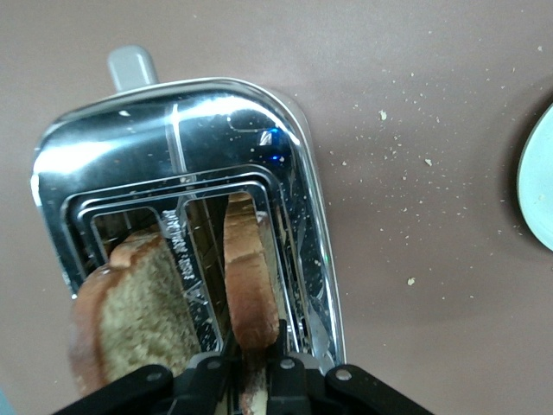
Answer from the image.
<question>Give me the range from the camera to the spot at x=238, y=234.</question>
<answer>16.3 cm.</answer>
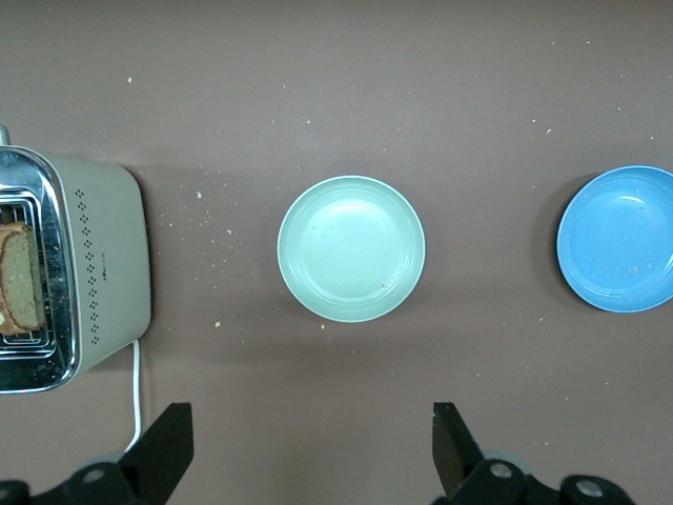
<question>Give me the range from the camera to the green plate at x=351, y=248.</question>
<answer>56.6 cm.</answer>
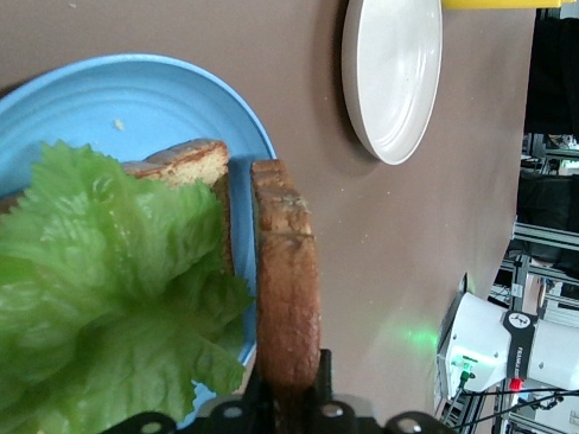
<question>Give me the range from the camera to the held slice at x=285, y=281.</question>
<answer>13.5 cm.</answer>
